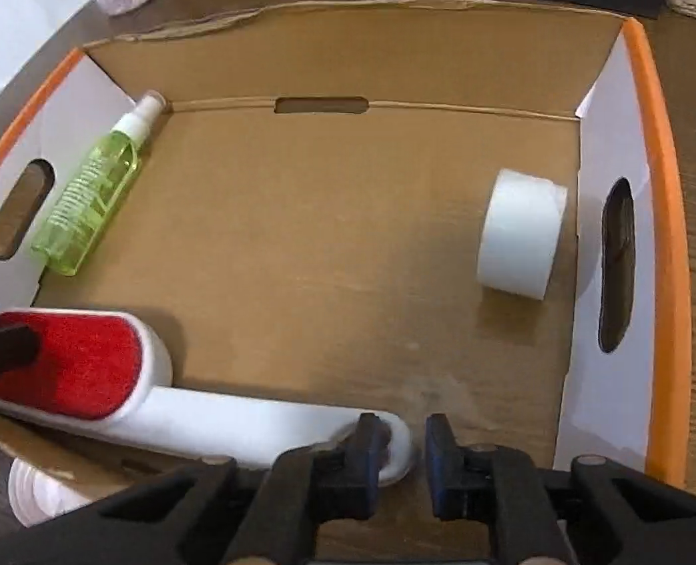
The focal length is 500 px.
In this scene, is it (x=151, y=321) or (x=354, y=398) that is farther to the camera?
(x=151, y=321)

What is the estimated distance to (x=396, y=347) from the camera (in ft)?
0.638

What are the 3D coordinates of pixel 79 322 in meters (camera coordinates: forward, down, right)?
(0.202, 0.017, -0.123)

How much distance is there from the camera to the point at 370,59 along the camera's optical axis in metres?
0.241

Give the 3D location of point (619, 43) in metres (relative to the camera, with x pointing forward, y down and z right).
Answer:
(0.178, -0.109, 0.117)

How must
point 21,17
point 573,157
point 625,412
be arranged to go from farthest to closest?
point 21,17 → point 573,157 → point 625,412

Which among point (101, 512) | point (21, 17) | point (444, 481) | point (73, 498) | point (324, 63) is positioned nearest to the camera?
point (101, 512)

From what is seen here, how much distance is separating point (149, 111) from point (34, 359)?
17.1cm

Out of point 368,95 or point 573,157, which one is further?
point 368,95

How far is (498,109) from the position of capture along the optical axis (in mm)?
244

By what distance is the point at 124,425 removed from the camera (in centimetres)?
17.8

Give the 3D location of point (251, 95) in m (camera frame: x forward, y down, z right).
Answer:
(0.288, -0.115, -0.061)

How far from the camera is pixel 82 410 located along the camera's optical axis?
0.181m

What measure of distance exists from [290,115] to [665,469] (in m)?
0.258

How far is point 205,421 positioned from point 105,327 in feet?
0.220

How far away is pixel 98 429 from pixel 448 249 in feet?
0.549

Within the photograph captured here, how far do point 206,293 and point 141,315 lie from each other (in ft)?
0.123

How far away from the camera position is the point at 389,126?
10.08 inches

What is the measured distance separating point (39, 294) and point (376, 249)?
0.674ft

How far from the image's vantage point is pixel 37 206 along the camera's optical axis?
0.258 m

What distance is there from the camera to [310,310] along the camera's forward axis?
21.2 centimetres

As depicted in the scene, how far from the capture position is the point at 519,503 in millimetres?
70

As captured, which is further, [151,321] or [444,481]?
[151,321]
